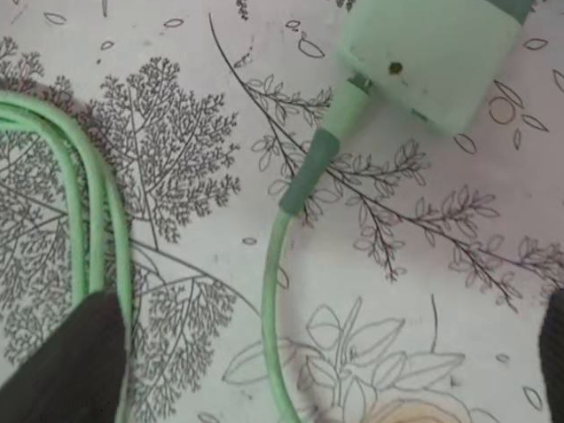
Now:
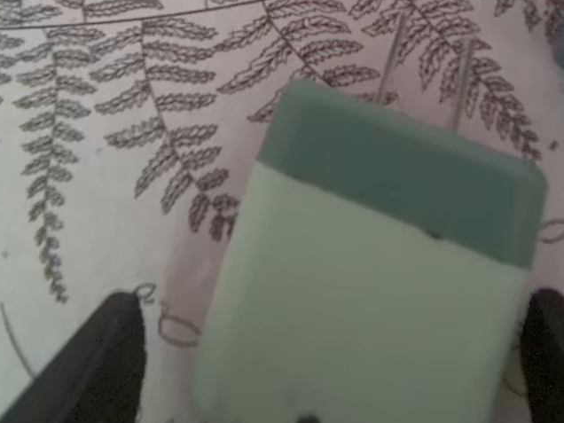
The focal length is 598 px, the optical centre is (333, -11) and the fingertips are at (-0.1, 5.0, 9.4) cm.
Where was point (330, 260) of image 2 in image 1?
out of view
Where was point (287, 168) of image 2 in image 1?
out of view
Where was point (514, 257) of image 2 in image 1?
[516, 15]
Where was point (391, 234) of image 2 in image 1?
out of view
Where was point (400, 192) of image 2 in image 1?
out of view
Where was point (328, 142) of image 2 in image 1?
out of view
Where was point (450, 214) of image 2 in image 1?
out of view
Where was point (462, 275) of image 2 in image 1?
[488, 16]
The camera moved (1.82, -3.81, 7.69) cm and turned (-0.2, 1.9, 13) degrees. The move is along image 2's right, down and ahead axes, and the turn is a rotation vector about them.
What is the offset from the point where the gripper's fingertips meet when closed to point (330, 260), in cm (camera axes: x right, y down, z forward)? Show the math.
Same point in image 1: out of view, so can't triangulate
Depth by eye ≈ 8.2 cm
Right of the camera ≈ 0.0 cm
Down from the camera ≈ 3.5 cm
From the fingertips = (right, down, depth) - fingertips = (0.0, 3.5, 8.2) - (-0.1, 5.0, 9.4) = (0.1, -1.5, -1.2) cm
Between the fingers? no
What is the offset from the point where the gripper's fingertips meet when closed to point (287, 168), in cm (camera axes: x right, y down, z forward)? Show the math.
Same point in image 1: out of view, so can't triangulate
Depth by eye ≈ 8.5 cm
Right of the camera ≈ -0.7 cm
Down from the camera ≈ 2.4 cm
From the fingertips = (right, down, depth) - fingertips = (-0.7, 2.4, 8.5) - (-0.1, 5.0, 9.4) = (-0.6, -2.6, -0.9) cm
Between the fingers? no
